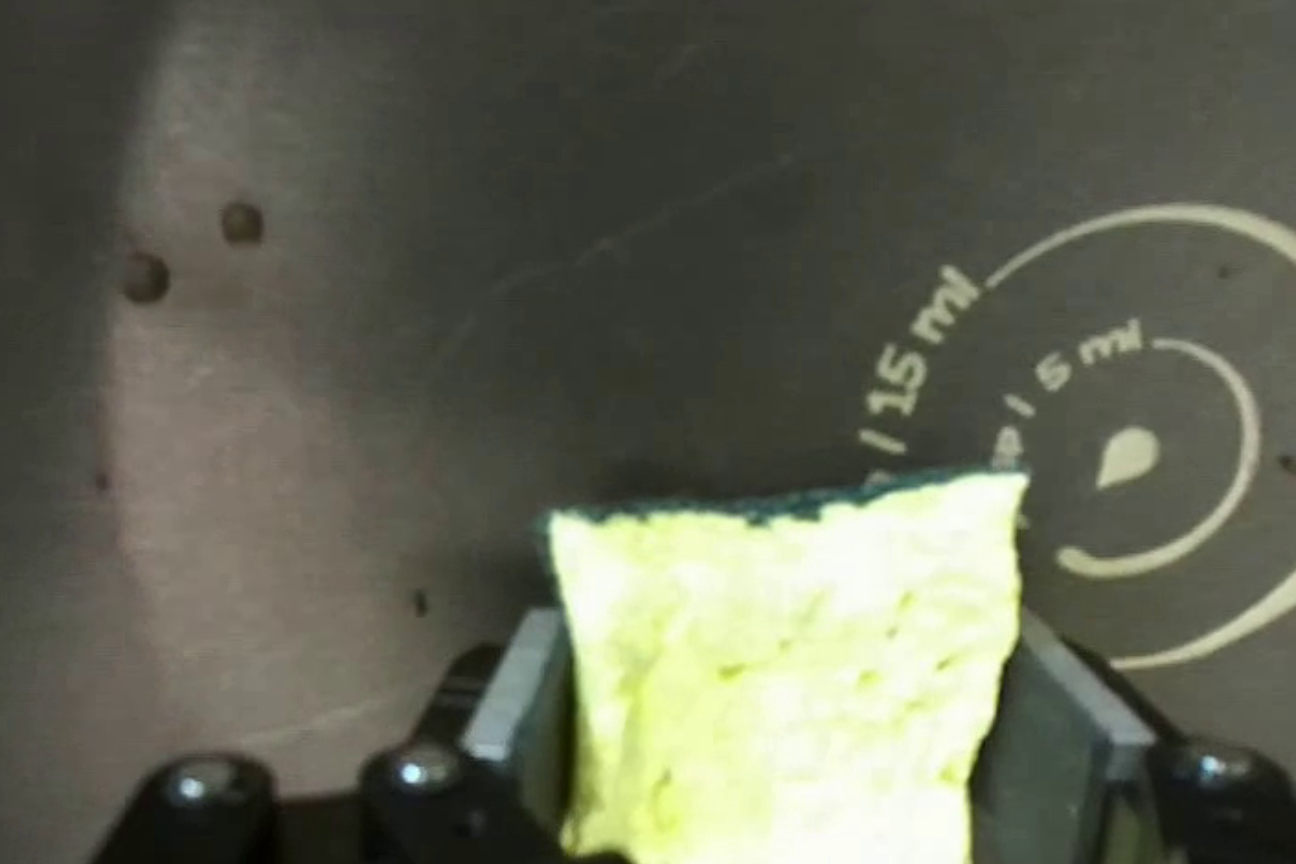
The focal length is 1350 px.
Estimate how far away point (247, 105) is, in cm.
14.4
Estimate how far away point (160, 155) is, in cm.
14.6
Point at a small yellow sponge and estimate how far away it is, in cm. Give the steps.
Pixel: (802, 749)
Edge pixels: (576, 753), (989, 729)
Span in the image = √((989 - 576)² + (753 - 729)²) = 414 px
Actual span ≈ 4.6 cm
Distance from the camera = focal length × actual span / span in the image = 1350 × 4.6 / 414 = 15.0 cm
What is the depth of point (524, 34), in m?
0.141
